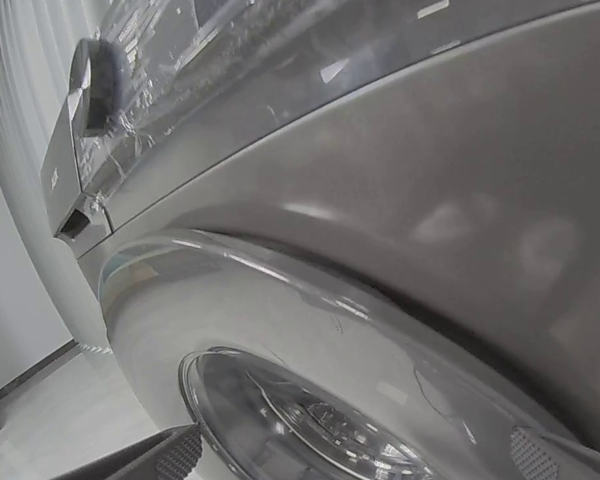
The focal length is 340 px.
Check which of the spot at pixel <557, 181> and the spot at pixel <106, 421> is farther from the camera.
the spot at pixel <106, 421>
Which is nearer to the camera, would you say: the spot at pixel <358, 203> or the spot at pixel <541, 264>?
the spot at pixel <541, 264>
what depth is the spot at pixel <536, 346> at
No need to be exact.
about 3 inches
